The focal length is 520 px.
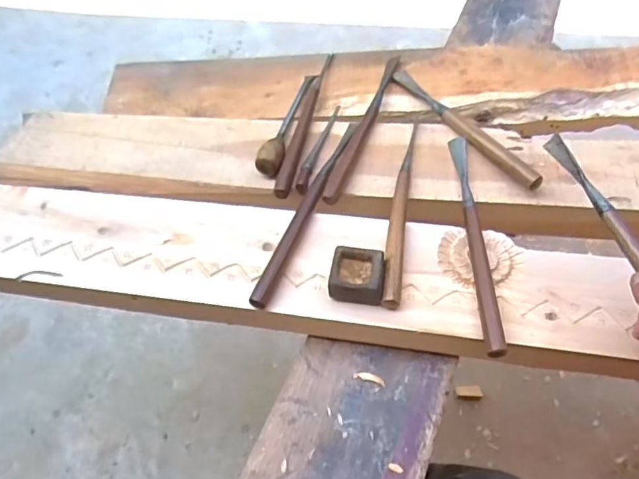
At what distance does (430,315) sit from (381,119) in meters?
0.282

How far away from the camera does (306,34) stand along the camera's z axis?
1.623 m

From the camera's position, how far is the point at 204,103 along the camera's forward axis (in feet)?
2.273

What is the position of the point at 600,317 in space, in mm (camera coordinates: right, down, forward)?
(253, 70, 451)

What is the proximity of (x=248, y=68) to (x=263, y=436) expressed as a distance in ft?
1.571

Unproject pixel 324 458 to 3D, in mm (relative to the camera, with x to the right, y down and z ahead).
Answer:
(5, 193, 461)

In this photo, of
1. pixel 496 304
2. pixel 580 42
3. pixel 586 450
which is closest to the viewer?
pixel 496 304

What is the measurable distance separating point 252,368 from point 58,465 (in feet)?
1.273

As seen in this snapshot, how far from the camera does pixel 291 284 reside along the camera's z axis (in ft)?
1.655

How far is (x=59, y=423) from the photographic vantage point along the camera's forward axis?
3.465 feet

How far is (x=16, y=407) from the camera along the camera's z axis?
107.9 cm

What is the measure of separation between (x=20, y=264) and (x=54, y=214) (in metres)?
0.067

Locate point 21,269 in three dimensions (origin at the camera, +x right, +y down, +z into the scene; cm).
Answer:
(-29.7, 3.0, 54.7)

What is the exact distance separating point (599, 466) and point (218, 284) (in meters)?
0.829

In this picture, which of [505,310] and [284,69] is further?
[284,69]

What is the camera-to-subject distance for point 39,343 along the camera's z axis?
1162mm

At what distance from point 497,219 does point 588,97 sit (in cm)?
23.2

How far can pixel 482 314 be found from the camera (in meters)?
0.455

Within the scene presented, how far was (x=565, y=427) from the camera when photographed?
37.74 inches

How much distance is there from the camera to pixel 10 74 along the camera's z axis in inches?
65.65

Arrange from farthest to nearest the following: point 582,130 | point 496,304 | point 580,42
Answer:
point 580,42, point 582,130, point 496,304

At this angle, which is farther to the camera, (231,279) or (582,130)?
(582,130)

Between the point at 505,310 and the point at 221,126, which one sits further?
the point at 221,126
